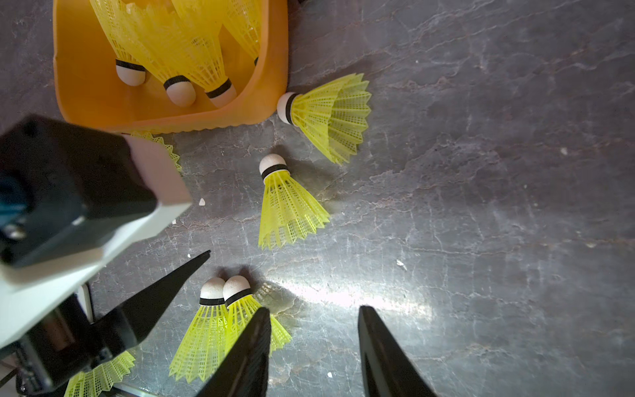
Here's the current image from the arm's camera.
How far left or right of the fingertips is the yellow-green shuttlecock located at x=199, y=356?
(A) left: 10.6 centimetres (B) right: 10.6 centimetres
(A) left: 10.6 centimetres
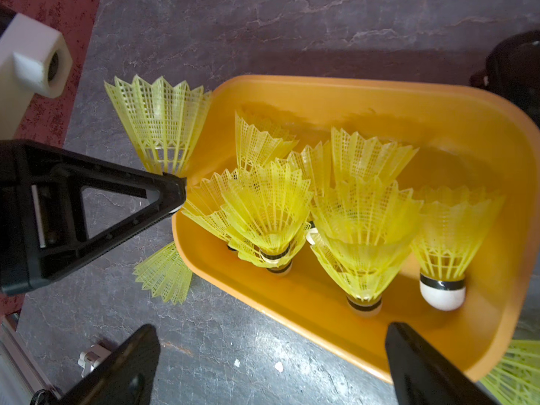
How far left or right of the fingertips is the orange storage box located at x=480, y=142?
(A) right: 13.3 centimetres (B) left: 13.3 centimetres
(A) right: 13.3 centimetres
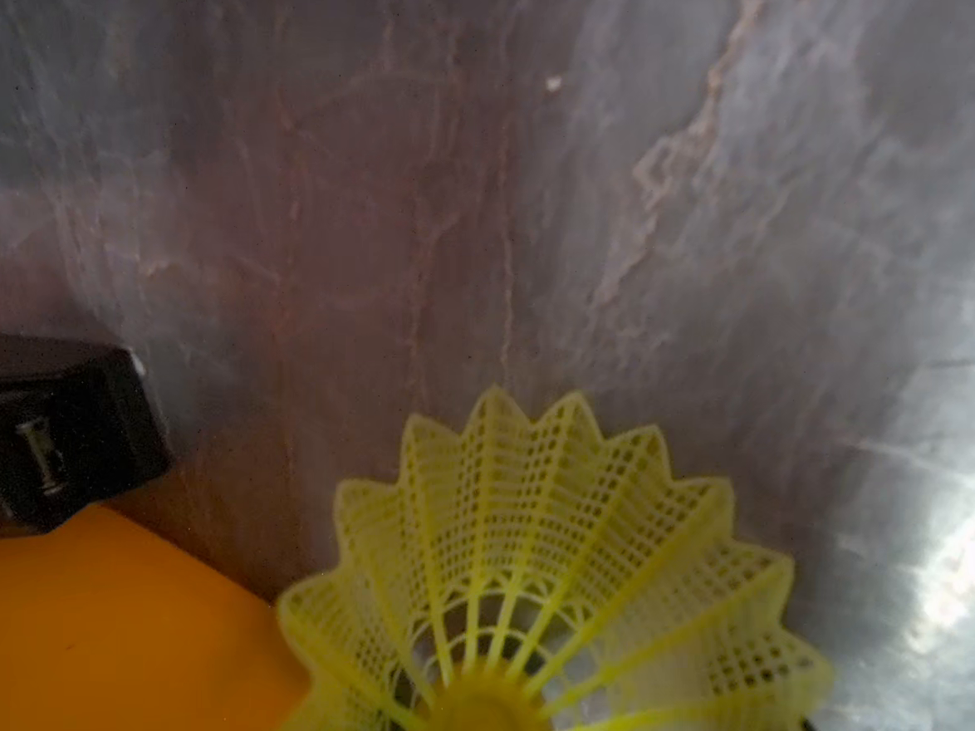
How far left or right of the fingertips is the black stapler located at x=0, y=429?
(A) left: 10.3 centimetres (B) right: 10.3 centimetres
(A) left: 10.3 centimetres
